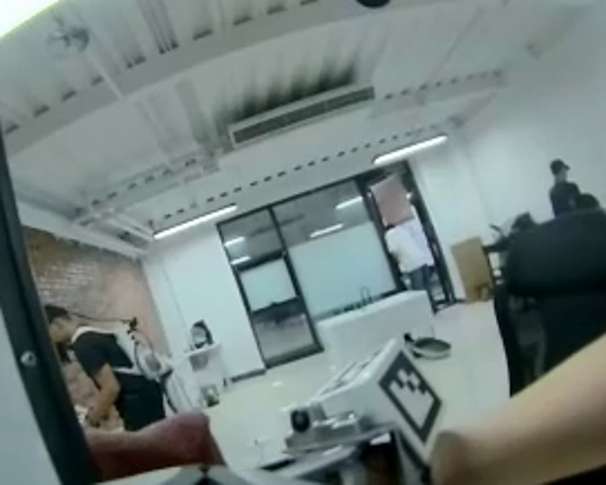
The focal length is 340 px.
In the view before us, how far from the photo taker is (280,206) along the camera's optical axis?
409.2 cm

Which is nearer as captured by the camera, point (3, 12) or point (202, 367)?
point (3, 12)

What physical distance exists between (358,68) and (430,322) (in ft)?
7.680

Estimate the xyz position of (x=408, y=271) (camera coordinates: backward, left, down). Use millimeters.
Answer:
(-4123, -1235, 318)

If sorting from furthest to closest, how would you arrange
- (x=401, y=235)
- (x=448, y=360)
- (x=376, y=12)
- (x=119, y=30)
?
(x=401, y=235), (x=448, y=360), (x=376, y=12), (x=119, y=30)

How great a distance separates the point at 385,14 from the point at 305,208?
2399mm

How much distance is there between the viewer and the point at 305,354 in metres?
3.880

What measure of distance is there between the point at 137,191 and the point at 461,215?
358.3 cm

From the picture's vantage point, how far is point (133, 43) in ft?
5.503

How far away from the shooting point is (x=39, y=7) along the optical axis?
0.841m

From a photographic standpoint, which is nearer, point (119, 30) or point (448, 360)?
point (119, 30)

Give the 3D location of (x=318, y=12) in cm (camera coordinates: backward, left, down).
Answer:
(-200.8, -16.9, -140.9)

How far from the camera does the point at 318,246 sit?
4.106m

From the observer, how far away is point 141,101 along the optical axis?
6.638ft

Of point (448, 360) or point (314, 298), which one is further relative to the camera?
point (314, 298)

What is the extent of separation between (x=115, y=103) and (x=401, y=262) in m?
3.394

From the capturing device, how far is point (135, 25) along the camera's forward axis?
1.556 meters

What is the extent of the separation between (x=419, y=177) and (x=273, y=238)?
1.875 metres

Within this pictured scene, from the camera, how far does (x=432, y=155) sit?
4271mm

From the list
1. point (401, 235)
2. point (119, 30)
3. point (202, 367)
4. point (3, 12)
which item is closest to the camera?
point (3, 12)

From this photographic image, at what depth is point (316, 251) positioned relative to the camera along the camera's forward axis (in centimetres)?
409.6

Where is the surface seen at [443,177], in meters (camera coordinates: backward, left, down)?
(-4.221, -1.689, -0.786)

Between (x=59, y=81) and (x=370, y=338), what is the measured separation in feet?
10.950
